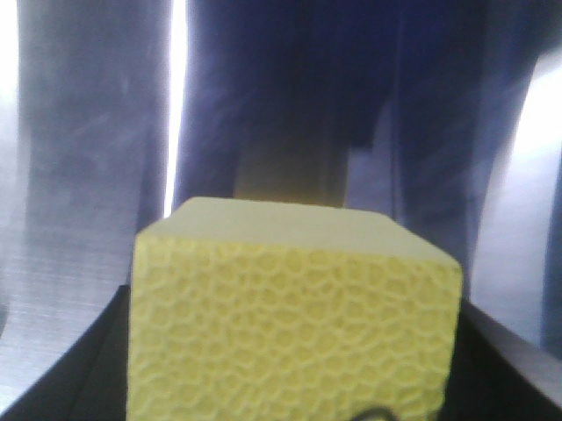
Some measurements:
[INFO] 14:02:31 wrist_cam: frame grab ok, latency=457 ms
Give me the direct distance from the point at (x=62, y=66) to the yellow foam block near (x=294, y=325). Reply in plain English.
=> The point at (x=62, y=66) and the yellow foam block near (x=294, y=325) sit about 6.5 inches from each other.
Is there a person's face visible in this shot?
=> No, there's no face in view.
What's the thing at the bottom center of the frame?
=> It's a yellow block with rounded edges and a dimpled, foam-like surface.
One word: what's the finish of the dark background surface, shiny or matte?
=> Shiny
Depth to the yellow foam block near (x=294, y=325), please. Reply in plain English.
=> The yellow foam block near (x=294, y=325) has a depth from the camera of 3.0 inches.
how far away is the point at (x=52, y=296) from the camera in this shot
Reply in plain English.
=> The distance between the lens and the point at (x=52, y=296) is 7.5 inches.
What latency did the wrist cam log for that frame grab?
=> The logged latency was 457 ms.
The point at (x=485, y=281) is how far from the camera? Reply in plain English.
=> The distance from the camera to the point at (x=485, y=281) is 7.1 inches.
